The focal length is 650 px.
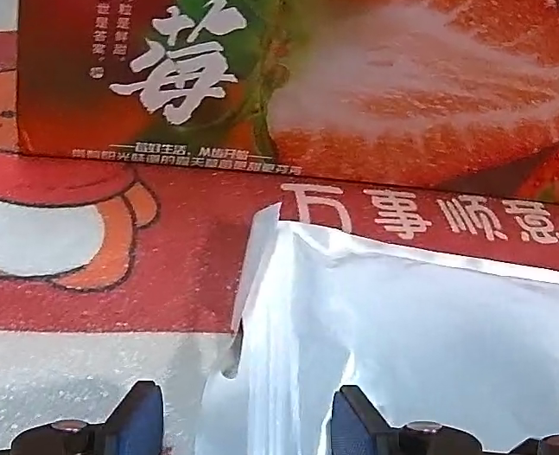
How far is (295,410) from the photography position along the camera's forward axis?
0.164 metres

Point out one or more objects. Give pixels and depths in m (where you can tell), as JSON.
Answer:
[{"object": "strawberry-printed carton", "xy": [342, 24], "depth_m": 0.209}, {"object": "clear plastic pouch", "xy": [428, 352]}]

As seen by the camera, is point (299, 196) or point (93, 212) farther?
point (299, 196)

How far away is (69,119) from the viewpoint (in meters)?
0.217

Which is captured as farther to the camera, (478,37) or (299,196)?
(299,196)

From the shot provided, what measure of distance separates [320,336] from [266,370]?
0.020 metres

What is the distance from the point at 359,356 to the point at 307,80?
99 mm

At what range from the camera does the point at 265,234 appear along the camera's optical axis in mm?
217

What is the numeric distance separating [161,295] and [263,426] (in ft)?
0.186

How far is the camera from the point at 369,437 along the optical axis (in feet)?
0.383

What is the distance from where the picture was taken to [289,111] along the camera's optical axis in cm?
23.1

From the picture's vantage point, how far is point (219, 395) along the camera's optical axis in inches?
6.66

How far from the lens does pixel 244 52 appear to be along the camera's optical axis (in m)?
0.211

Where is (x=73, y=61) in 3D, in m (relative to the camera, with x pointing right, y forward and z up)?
(-0.067, 0.201, 0.055)

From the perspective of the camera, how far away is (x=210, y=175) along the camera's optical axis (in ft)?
0.803

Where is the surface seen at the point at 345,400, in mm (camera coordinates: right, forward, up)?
(15, 143, -39)

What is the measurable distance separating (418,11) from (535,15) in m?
0.047

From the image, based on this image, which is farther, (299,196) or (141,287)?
(299,196)
